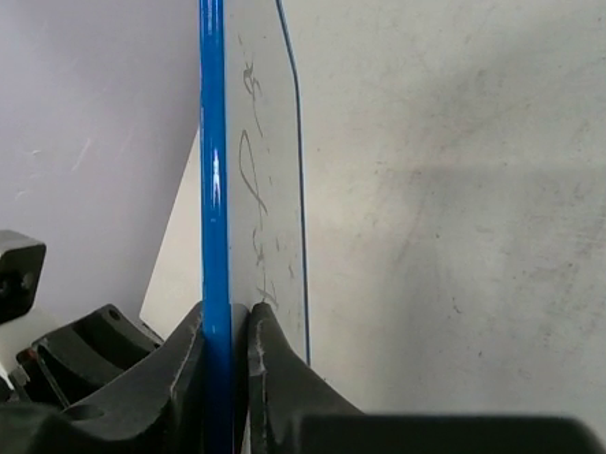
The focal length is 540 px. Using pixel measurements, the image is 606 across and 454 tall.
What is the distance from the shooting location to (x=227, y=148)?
0.116m

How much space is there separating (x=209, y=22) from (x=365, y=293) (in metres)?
0.326

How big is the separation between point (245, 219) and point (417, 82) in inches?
13.80

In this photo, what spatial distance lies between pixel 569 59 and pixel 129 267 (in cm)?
67.5

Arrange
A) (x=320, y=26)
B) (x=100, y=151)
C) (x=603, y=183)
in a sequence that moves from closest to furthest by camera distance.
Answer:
(x=603, y=183) < (x=320, y=26) < (x=100, y=151)

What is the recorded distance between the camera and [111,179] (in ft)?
2.630

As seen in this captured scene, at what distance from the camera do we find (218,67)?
116mm

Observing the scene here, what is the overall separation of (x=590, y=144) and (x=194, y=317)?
10.77 inches

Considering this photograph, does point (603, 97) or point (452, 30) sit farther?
point (452, 30)

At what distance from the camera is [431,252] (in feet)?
1.254

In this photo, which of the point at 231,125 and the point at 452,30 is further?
the point at 452,30

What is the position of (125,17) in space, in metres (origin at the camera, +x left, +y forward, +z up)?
(0.265, 0.789, 0.312)

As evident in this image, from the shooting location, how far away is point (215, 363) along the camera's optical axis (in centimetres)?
10.7

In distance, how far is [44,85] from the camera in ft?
2.418

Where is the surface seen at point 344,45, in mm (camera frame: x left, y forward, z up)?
(-40, 554, 182)

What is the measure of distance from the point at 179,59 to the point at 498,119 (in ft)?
1.976

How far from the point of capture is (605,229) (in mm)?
293

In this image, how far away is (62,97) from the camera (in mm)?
751

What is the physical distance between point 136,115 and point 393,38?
46.4 cm

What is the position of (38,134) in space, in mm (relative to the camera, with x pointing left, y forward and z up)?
(377, 739, 132)

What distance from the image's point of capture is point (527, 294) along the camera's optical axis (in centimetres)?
31.6

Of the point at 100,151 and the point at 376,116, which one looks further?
the point at 100,151

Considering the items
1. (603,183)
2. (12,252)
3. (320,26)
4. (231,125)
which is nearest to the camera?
(231,125)
